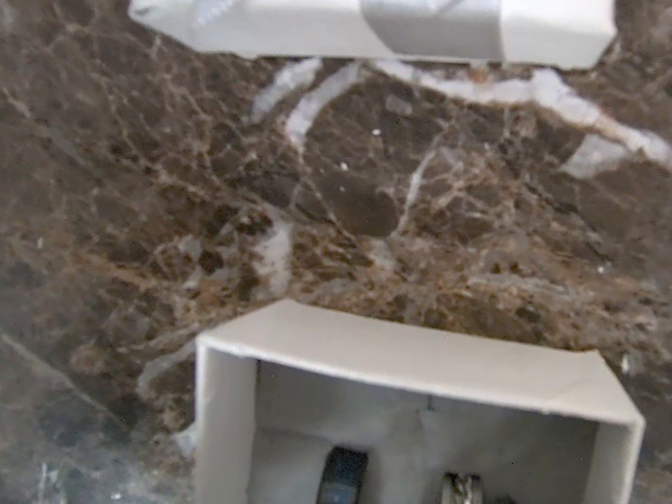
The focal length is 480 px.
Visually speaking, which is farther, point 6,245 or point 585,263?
point 6,245

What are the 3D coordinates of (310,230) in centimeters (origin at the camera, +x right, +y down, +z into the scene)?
(-0.4, -0.5, 11.5)

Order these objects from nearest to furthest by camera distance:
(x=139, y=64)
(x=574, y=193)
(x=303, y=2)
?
(x=303, y=2) < (x=574, y=193) < (x=139, y=64)

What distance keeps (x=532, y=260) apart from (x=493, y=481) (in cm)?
4.4

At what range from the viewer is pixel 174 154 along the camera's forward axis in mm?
124

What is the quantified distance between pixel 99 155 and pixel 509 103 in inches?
3.75

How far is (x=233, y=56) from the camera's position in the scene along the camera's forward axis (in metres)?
0.12

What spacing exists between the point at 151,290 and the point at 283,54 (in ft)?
0.20

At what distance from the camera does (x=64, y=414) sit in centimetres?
13.9

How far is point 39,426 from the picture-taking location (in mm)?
142

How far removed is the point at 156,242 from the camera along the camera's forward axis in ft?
0.42

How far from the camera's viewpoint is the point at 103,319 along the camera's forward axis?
133 millimetres

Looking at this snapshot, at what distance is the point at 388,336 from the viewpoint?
0.10m

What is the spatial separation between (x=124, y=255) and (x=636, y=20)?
0.13 metres

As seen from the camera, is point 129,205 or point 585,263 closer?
point 585,263

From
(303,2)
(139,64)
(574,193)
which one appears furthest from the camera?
(139,64)

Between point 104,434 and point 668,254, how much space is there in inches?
5.50

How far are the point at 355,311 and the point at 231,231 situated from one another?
33 mm

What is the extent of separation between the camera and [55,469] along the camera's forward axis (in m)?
0.14

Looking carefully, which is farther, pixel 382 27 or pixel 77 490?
pixel 77 490

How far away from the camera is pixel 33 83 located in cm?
13.3

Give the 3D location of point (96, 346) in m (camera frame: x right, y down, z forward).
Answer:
(-0.054, 0.021, 0.135)

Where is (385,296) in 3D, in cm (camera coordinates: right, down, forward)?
(1.2, 1.0, 11.1)
